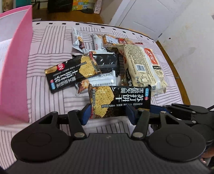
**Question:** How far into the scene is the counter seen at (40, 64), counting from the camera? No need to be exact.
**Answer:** 20 cm

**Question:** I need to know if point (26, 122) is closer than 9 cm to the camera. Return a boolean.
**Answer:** false

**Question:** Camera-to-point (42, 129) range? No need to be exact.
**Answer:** 6 cm

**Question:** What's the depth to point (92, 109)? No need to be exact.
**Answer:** 15 cm

